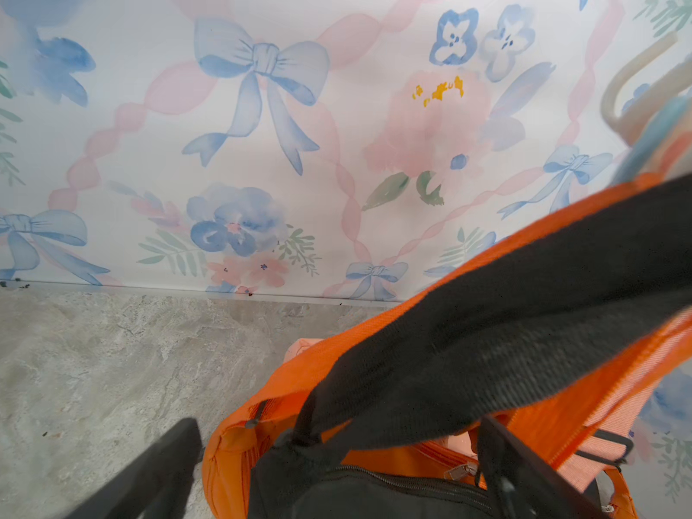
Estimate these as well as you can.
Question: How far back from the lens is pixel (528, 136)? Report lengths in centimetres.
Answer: 47.5 centimetres

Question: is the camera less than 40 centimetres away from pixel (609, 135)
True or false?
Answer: false

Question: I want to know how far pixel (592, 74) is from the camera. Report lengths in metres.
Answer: 0.425 metres

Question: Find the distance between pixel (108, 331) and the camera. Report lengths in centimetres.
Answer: 42.3 centimetres

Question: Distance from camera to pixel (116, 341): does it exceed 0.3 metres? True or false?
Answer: true

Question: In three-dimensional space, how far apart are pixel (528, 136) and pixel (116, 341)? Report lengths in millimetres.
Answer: 699 millimetres

